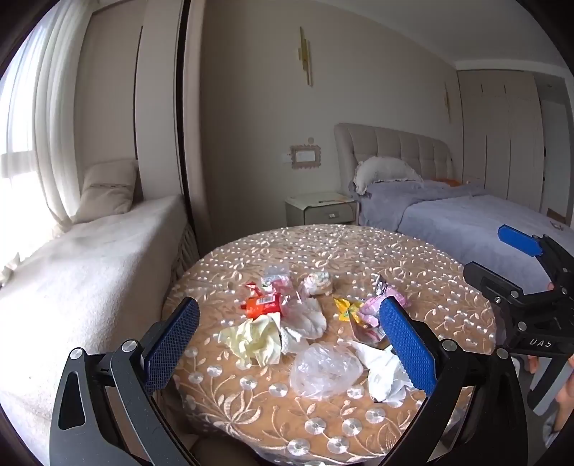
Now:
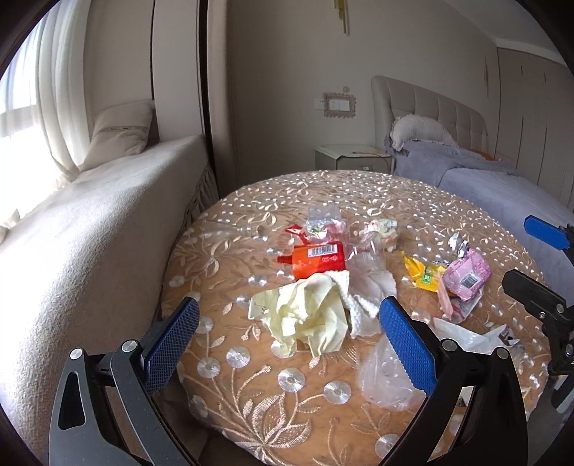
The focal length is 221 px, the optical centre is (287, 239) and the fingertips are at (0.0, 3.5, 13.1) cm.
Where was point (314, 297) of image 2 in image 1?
[258, 329]
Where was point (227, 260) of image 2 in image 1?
[206, 308]
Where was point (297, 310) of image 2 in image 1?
[247, 337]
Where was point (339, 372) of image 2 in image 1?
[280, 377]
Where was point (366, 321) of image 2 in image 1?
[293, 343]
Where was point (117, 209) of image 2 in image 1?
[125, 272]
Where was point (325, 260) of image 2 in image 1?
[267, 306]
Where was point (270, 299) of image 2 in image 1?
[232, 331]
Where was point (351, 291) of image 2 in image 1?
[283, 325]
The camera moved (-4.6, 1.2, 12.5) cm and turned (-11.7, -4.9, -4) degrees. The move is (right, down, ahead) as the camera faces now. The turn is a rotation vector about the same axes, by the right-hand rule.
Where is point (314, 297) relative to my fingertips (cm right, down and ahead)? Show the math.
In image 1: (258, 329)
Lens distortion: too large to triangulate
Depth by eye ~ 18.4 cm
Right of the camera = (x - centre x) * depth / focal length = (314 - 287) * 18.4 / 221 = 2.2 cm
Down from the camera = (y - centre y) * depth / focal length = (297 - 239) * 18.4 / 221 = 4.8 cm
From the fingertips = (right, down, depth) - fingertips = (2.2, 4.8, 18.4) - (0.0, 3.5, 13.1) = (2.2, 1.3, 5.3) cm
Between the fingers? no
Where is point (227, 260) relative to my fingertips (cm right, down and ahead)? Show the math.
In image 1: (206, 308)
Lens distortion: small
Corrected for the turn = (206, 308) rotated by (11.7, 4.9, 4) degrees = (227, 255)
Parallax in y = 255 - 260 = -5 px, too small to triangulate
Depth by eye ~ 31.8 cm
Right of the camera ~ -8.9 cm
Down from the camera ~ 3.0 cm
From the fingertips = (right, down, depth) - fingertips = (-8.9, 3.0, 31.8) - (0.0, 3.5, 13.1) = (-8.9, -0.5, 18.7) cm
Between the fingers? no
